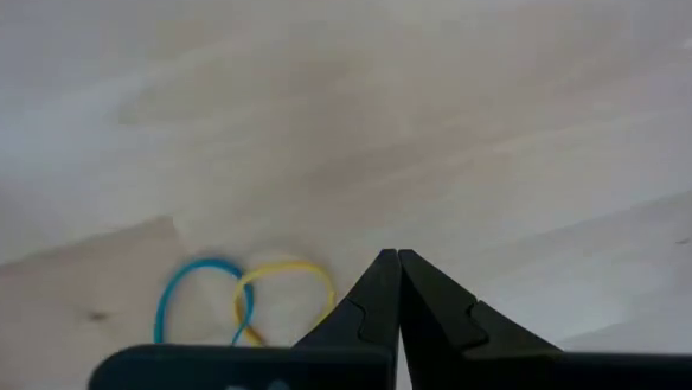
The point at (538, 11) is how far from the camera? around 12.3 centimetres
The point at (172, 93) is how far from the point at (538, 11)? around 12.1 centimetres
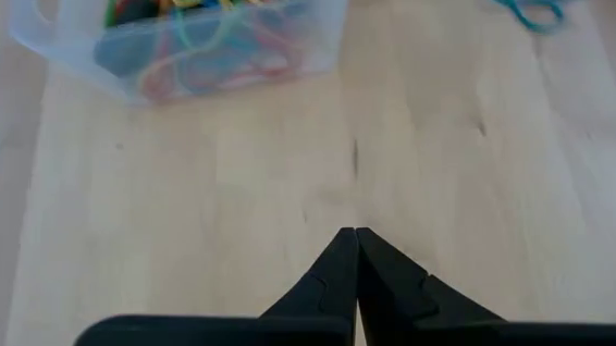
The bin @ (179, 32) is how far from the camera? around 19.5 centimetres
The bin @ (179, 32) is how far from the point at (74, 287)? around 17.8 centimetres
